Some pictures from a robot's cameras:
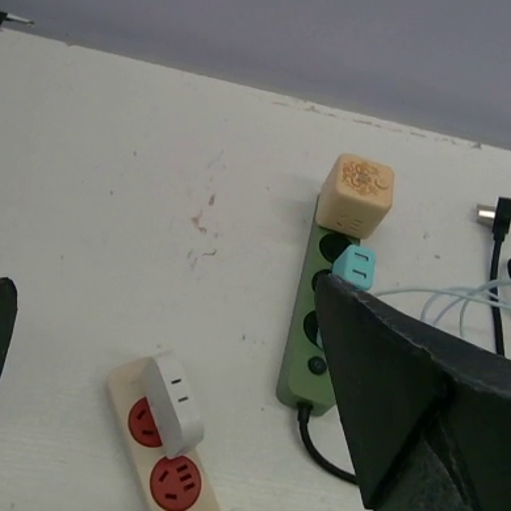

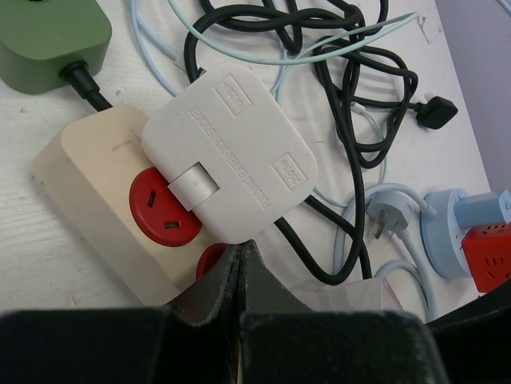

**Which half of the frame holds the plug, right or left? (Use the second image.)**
Right.

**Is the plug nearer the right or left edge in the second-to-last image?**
Left.

